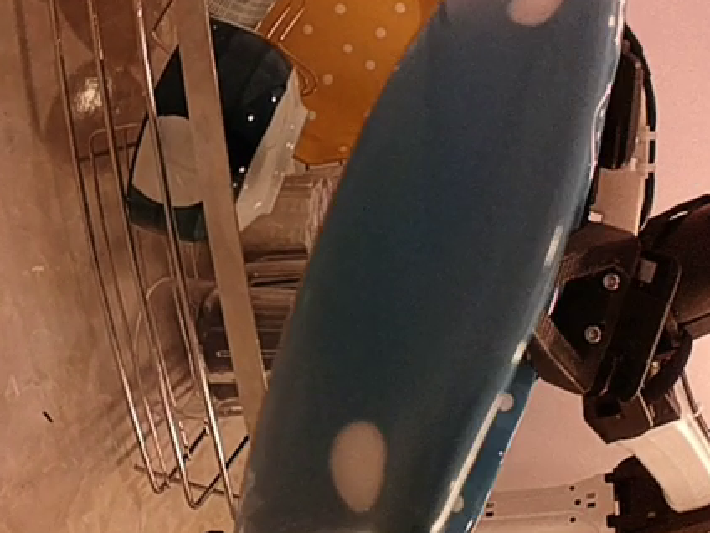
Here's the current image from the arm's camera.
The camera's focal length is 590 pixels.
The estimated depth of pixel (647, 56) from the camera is 60.7 cm.
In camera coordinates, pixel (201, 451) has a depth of 41.6 cm.
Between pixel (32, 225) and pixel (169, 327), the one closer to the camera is pixel (32, 225).
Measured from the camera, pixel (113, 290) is 32.0 cm away.
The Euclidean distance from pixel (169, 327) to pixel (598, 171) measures 27.8 cm.
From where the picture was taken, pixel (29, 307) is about 25.2 cm away.
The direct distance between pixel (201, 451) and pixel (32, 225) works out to 22.9 cm.
